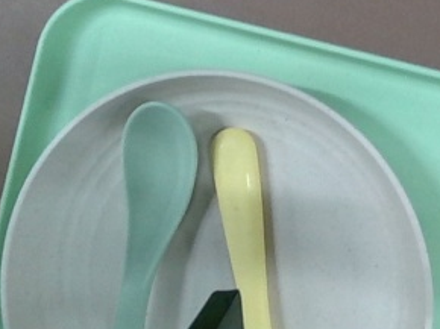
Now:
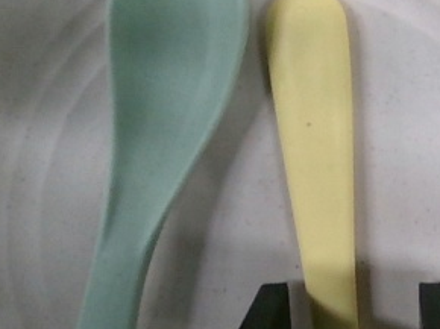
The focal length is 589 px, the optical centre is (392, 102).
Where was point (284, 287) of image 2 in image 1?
[227, 303]
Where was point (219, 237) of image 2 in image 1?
[191, 275]
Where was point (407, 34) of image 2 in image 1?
[292, 151]
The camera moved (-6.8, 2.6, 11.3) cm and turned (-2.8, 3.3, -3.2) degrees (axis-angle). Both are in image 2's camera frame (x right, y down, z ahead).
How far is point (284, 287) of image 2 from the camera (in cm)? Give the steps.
In image 1: (227, 303)
Lens distortion: small
Corrected for the turn = (227, 303) rotated by (2.8, -3.3, 3.2) degrees = (182, 264)
Parallax in x = 182 - 284 = -102 px
Pixels from centre = 182 - 392 = -210 px
Depth = (focal length · move right - pixels from centre · move ahead) / parallax = (589 · (-6.8) - (-210) · 11.3) / (-102) = (-4005.2 - (-2373)) / (-102) = -1632.2 / (-102) = 16.0 cm
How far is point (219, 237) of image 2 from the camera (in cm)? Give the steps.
In image 1: (191, 275)
Lens distortion: small
Corrected for the turn = (191, 275) rotated by (2.8, -3.3, 3.2) degrees = (146, 235)
Parallax in x = 146 - 219 = -73 px
Pixels from centre = 146 - 392 = -246 px
Depth = (focal length · move right - pixels from centre · move ahead) / parallax = (589 · (-6.8) - (-246) · 11.3) / (-73) = (-4005.2 - (-2779.8)) / (-73) = -1225.4 / (-73) = 16.8 cm
